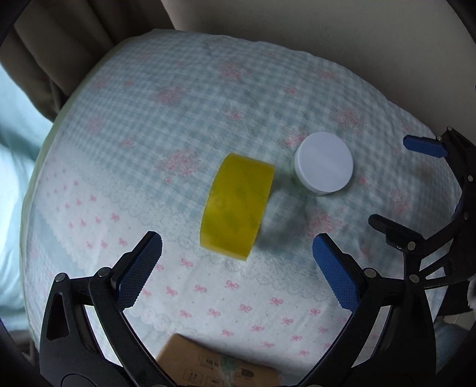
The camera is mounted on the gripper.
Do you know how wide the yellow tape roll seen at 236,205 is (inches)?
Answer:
1.7 inches
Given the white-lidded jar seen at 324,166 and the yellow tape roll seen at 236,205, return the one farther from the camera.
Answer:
The white-lidded jar
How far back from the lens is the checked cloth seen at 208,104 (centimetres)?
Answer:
25.1 centimetres
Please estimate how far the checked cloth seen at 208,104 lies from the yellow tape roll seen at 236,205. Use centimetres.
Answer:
18.3 centimetres
